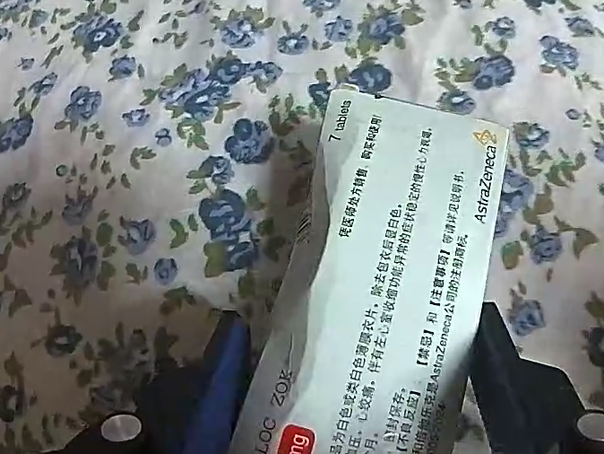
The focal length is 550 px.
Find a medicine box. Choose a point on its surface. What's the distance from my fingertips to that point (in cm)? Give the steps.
Where the fingertips would meet: at (359, 327), depth: about 13.1 cm
Medicine box: at (374, 327), depth: about 10.4 cm
Forward = object depth - fingertip depth = 10.4 - 13.1 = -2.7 cm
Right of the fingertips: about 0.3 cm
Down from the fingertips: about -0.7 cm
Distance = sqrt(forward^2 + right^2 + down^2) = sqrt((-2.7)^2 + 0.3^2 + (-0.7)^2) = 2.8 cm
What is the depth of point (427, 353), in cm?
10.2
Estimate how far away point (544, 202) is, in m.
0.153
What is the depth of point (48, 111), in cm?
16.8
